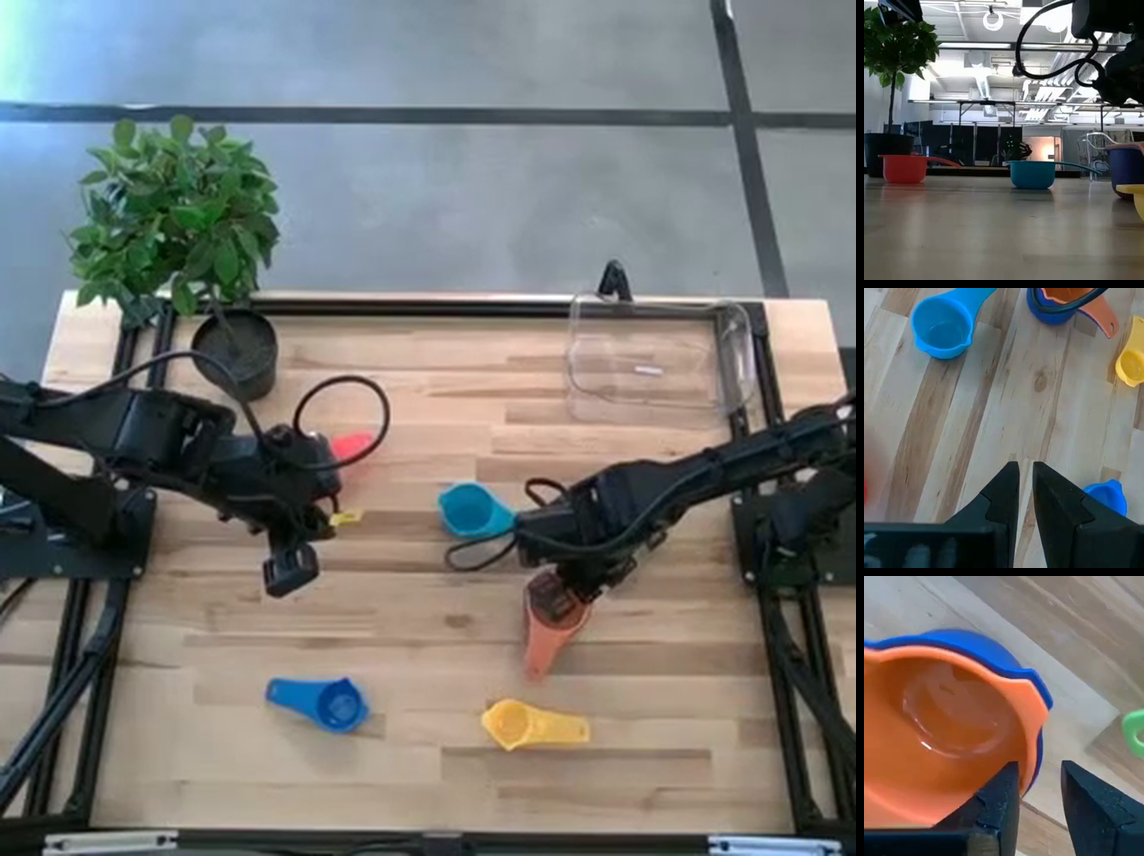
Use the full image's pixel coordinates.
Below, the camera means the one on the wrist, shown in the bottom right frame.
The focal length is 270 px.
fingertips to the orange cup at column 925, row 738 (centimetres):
6.8
